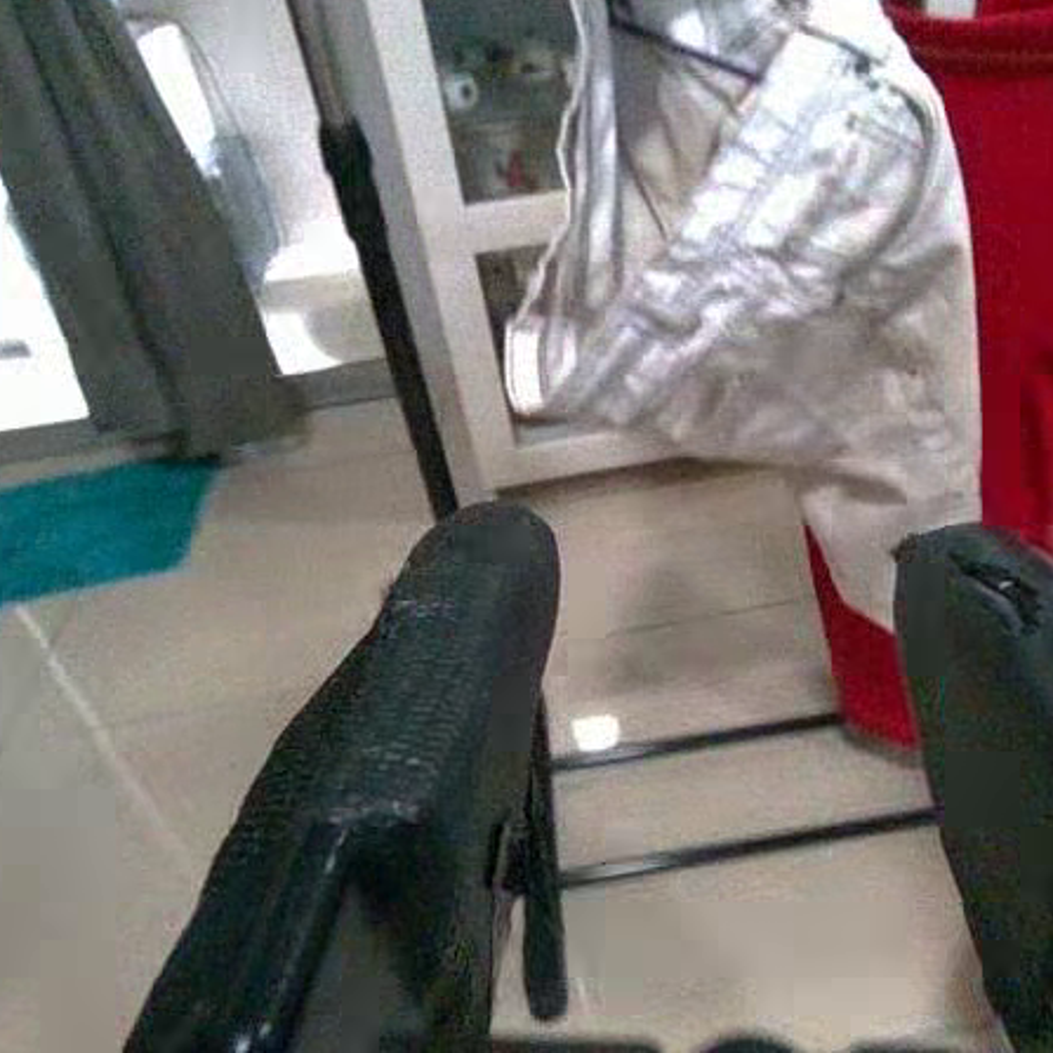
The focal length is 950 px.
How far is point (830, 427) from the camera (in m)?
0.576
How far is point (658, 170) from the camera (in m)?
0.497
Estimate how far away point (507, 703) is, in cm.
7.3
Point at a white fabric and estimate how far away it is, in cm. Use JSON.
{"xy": [750, 293], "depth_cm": 47.4}
